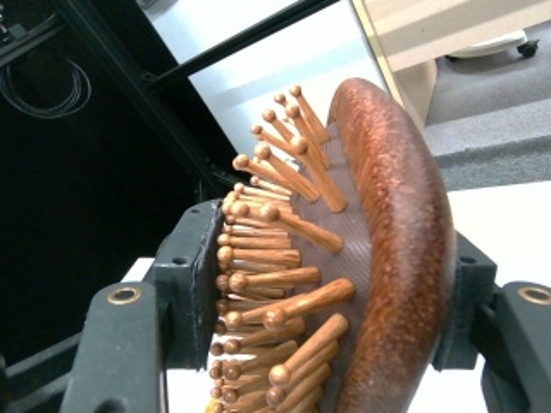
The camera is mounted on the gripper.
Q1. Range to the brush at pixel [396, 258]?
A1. about 6.4 cm

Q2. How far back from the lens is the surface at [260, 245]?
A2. about 9.5 cm

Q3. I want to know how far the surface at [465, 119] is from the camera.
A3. about 141.5 cm

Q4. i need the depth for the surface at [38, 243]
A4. about 120.4 cm

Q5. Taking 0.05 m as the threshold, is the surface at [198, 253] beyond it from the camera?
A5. yes

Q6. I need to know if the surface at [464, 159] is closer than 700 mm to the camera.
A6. no

